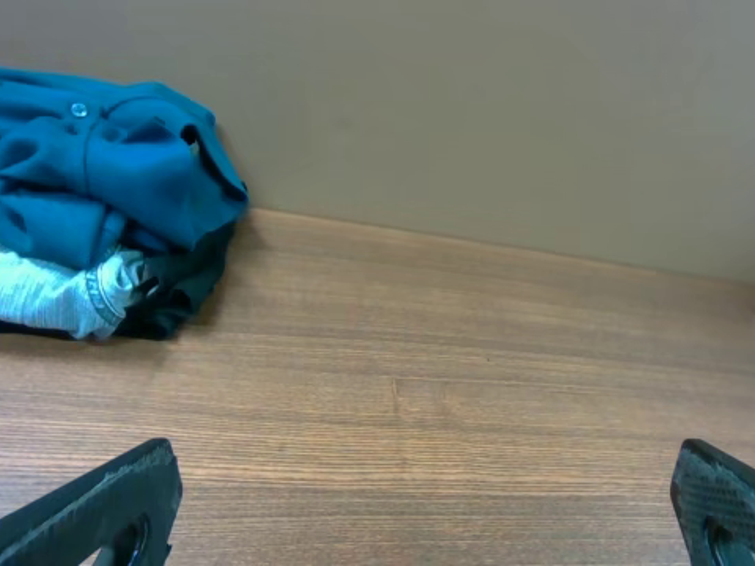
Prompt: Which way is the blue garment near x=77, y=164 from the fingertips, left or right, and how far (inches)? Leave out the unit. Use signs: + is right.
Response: -8.9

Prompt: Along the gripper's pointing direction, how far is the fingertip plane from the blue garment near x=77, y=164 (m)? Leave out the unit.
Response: 0.255

